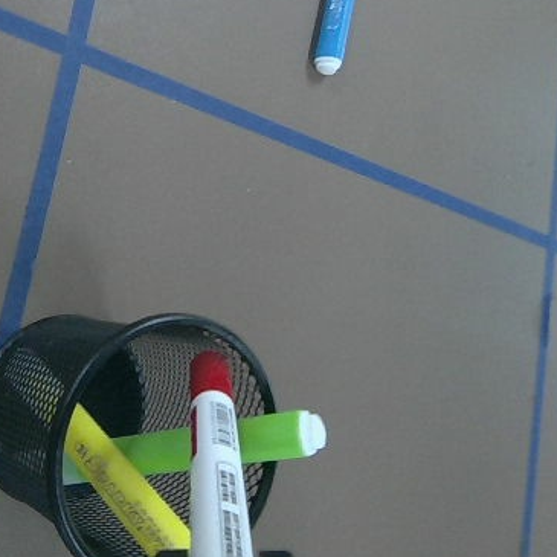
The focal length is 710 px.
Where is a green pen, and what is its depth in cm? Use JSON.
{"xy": [276, 437], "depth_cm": 23.0}
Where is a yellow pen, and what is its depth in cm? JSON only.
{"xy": [148, 518], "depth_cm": 23.1}
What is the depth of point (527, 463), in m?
0.494
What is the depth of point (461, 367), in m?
0.464
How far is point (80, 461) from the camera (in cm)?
24.5
